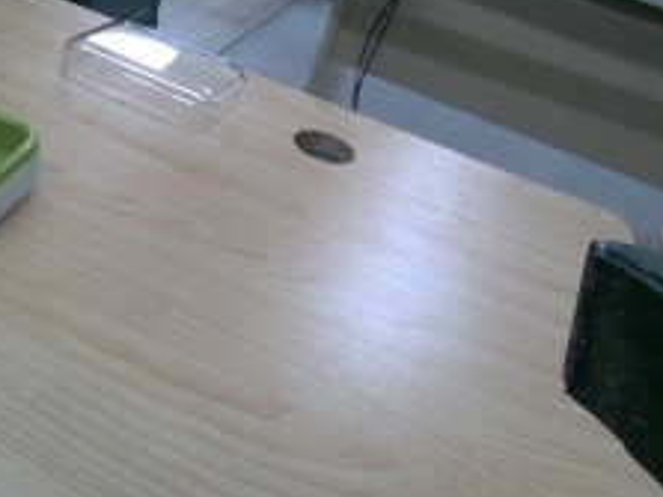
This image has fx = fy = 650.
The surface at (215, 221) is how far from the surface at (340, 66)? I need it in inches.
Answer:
47.1 in
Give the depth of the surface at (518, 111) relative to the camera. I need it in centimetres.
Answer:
145.8 cm
